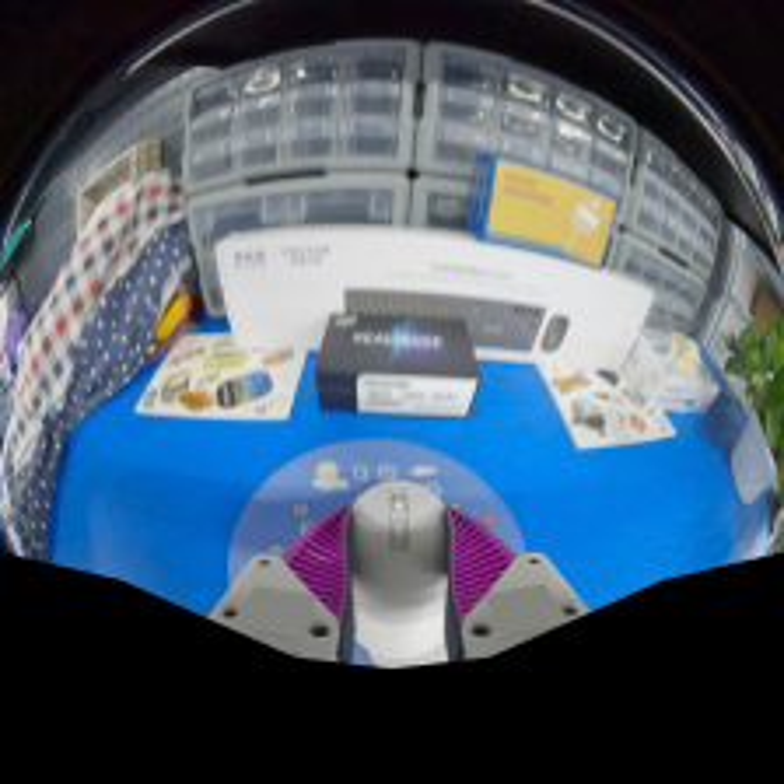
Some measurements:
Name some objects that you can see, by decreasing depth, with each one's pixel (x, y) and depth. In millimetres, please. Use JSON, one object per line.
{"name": "sticker sheet", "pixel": [204, 376], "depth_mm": 310}
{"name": "sticker sheet", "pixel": [596, 407], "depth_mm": 307}
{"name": "white keyboard box", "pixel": [519, 306], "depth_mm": 302}
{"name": "black RealSense box", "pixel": [365, 362], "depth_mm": 261}
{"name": "yellow and blue box", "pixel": [523, 204], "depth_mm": 226}

